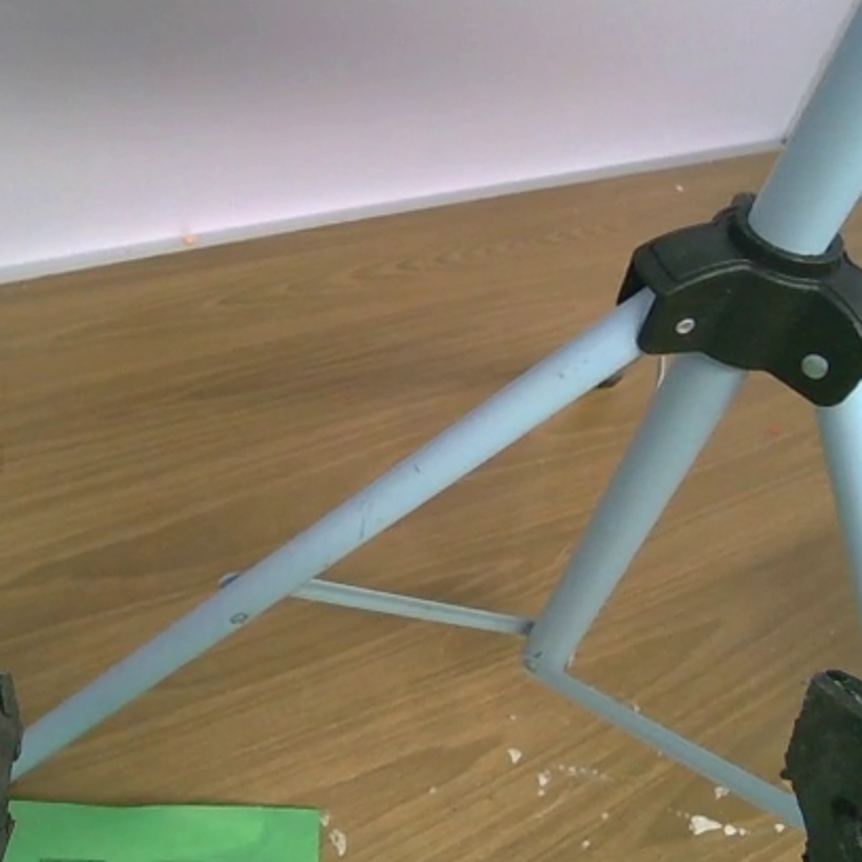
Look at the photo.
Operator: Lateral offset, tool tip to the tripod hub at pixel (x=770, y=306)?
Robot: 0.085 meters to the right.
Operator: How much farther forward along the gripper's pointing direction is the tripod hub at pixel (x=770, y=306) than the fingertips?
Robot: 0.111 meters.
